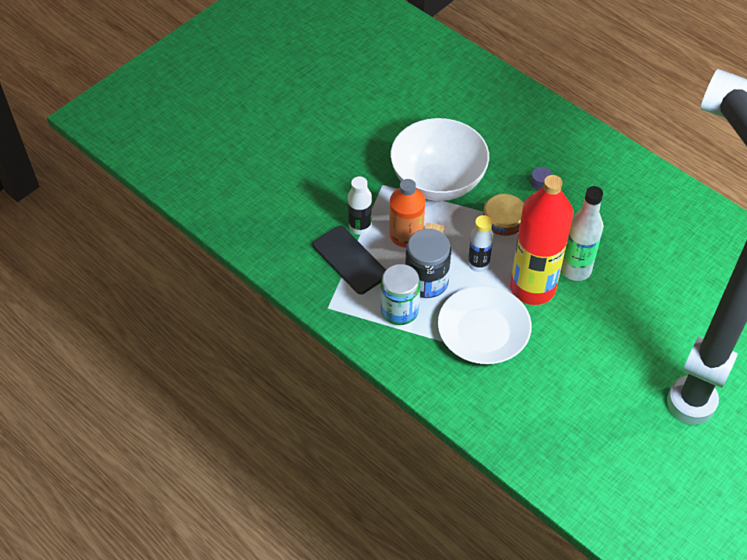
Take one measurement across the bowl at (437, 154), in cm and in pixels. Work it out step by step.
Actual size: about 18.6 cm
Endpoints: (402, 131), (477, 182)
Size in the image = sqrt((477 - 402)^2 + (182 - 131)^2) = 91 px
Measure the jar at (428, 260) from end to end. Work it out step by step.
Actual size: about 13.3 cm
Endpoints: (428, 229), (428, 297)
Size in the image = 297 - 229 = 68 px
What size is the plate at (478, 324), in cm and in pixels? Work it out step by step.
Actual size: about 17.1 cm
Endpoints: (438, 324), (531, 324)
Size in the image = 531 - 438 = 93 px
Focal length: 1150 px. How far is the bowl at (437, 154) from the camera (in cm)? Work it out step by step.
Distance = focal length * actual size / size in the image = 1150 * 18.6 / 91 = 235.1 cm
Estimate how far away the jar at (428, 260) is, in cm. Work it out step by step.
Distance = focal length * actual size / size in the image = 1150 * 13.3 / 68 = 224.9 cm
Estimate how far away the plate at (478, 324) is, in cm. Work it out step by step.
Distance = focal length * actual size / size in the image = 1150 * 17.1 / 93 = 211.5 cm
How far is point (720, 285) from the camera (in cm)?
219.8
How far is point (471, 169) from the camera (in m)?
2.339
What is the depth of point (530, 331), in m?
2.110
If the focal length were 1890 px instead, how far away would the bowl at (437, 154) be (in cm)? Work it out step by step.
Distance = focal length * actual size / size in the image = 1890 * 18.6 / 91 = 386.3 cm
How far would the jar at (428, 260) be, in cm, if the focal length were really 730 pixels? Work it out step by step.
Distance = focal length * actual size / size in the image = 730 * 13.3 / 68 = 142.8 cm
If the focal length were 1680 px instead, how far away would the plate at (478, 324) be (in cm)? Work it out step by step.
Distance = focal length * actual size / size in the image = 1680 * 17.1 / 93 = 308.9 cm
